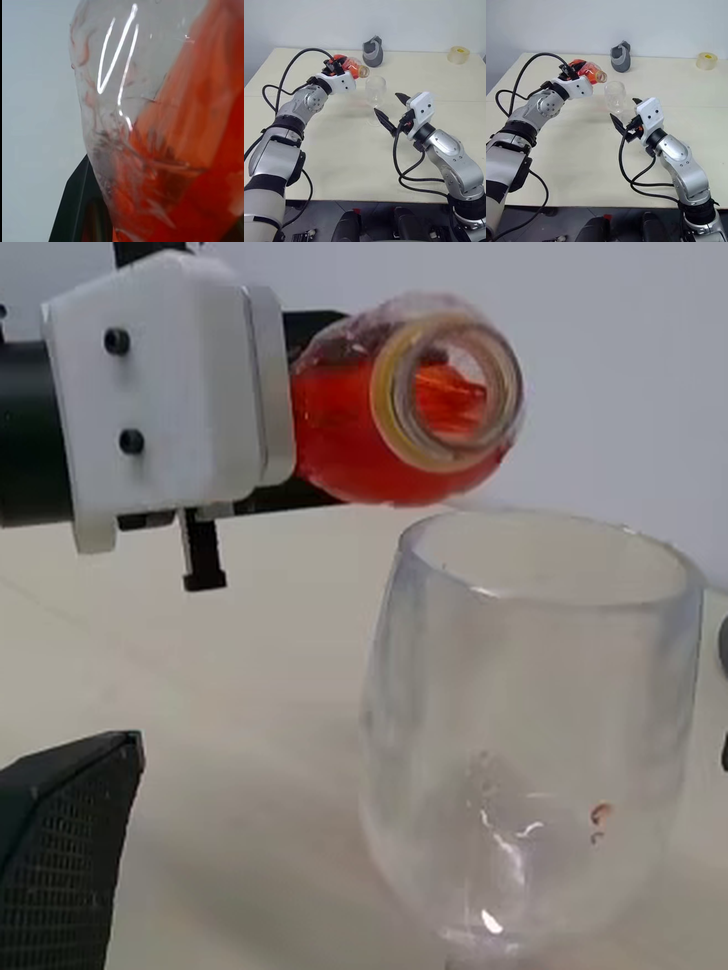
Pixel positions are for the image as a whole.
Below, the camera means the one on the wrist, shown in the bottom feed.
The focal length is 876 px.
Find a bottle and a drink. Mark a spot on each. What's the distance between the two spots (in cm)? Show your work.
Bottle: at (403, 402), depth ~ 18.5 cm
Drink: at (373, 442), depth ~ 19.1 cm
Offset across the image ~ 0.9 cm
Depth offset = 19.1 - 18.5 = 0.6 cm
Distance = sqrt(offset across the image**2 + depth offset**2) = sqrt(0.9**2 + 0.6**2) = 1.1 cm
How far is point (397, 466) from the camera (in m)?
0.193
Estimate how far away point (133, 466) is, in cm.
18.3
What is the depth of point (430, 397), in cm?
18.6
